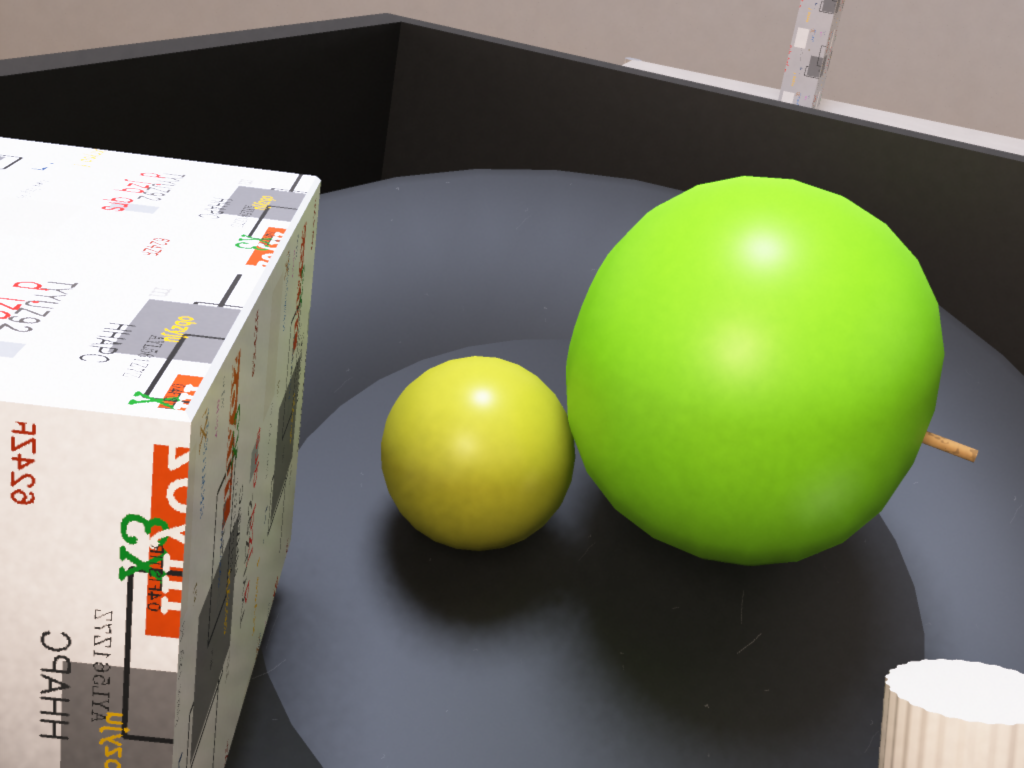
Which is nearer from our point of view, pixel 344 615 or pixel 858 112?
pixel 344 615

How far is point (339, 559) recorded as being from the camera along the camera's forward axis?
0.290 metres

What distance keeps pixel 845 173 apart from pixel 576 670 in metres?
0.200

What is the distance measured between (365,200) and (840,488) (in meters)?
0.154

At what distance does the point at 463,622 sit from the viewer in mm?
283

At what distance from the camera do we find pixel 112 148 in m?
0.333

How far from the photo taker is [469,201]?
359 mm

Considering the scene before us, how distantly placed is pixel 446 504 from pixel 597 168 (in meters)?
0.199

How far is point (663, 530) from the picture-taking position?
267 millimetres

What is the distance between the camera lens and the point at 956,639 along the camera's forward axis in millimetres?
294

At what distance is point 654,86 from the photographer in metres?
0.429

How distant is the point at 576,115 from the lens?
44.1 cm

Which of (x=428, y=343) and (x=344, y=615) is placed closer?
(x=344, y=615)

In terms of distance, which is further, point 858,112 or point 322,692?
point 858,112

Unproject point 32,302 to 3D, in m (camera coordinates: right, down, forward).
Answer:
(-0.058, -0.010, 0.169)

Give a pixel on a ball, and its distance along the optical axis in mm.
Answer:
(477, 453), 268 mm

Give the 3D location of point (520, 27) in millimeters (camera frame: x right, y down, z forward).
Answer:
(24, -1001, 3935)

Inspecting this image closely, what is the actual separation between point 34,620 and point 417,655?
5.23 inches
